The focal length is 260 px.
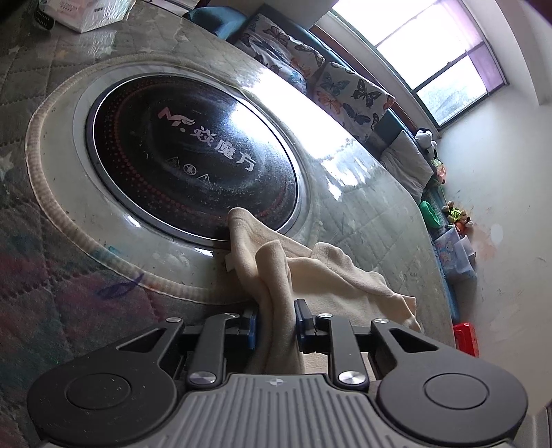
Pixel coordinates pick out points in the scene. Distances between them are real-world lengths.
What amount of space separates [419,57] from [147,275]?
3.217 meters

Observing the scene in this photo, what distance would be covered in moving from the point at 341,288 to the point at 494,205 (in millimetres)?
2534

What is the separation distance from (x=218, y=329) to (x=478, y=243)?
249.8 centimetres

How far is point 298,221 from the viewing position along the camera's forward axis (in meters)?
0.258

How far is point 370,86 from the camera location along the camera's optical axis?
1.595 m

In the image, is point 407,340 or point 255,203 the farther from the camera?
point 255,203

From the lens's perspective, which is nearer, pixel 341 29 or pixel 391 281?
pixel 391 281

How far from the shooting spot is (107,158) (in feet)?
0.492

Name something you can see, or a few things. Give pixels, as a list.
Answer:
- glass-topped round table [365,220]

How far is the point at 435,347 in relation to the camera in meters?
0.069

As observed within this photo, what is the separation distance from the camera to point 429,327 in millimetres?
371

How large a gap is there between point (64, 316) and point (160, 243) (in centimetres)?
7.9

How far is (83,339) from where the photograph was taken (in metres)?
0.095

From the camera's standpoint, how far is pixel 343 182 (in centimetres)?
38.2

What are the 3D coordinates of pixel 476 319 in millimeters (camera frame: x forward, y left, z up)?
(1525, -1620, -634)

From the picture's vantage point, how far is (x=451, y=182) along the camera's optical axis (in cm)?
226.4

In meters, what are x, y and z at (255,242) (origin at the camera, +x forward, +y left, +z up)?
(0.191, 0.016, -0.001)

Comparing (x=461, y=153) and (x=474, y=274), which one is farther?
(x=461, y=153)
